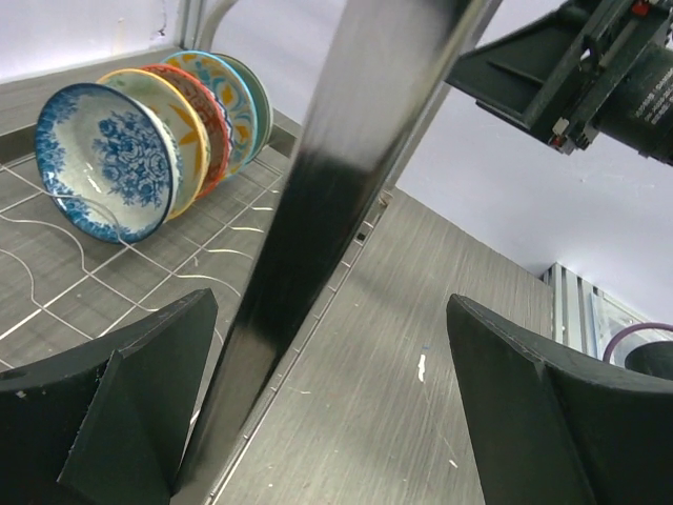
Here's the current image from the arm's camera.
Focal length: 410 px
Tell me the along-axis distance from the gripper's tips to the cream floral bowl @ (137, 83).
21.8 centimeters from the fingertips.

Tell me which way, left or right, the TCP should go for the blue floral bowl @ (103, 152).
Left for the blue floral bowl @ (103, 152).

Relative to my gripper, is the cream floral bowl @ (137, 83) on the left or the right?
Looks like left.

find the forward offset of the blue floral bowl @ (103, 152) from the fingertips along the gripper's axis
19.5 centimeters.

